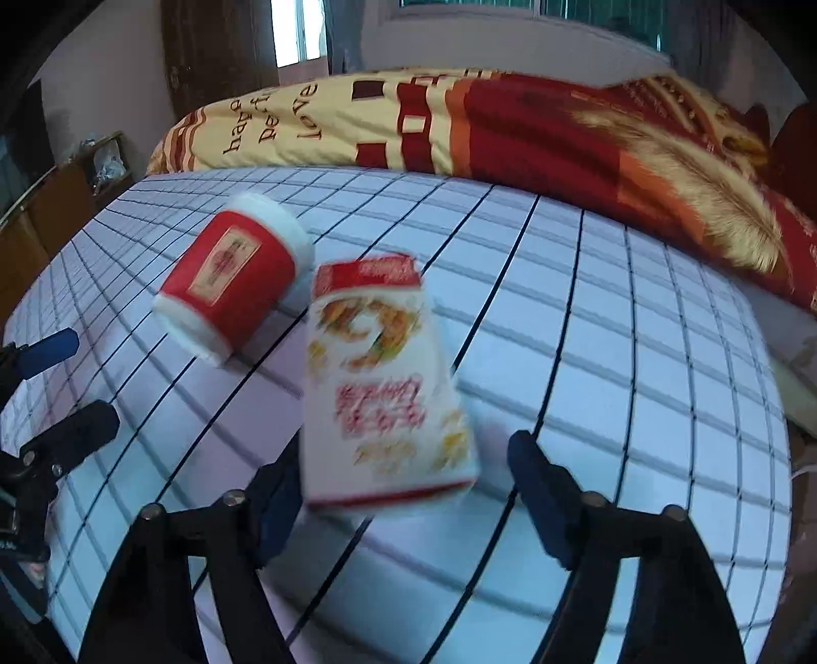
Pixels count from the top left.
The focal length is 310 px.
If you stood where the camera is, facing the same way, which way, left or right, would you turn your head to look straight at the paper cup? left
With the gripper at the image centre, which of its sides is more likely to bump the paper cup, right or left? left
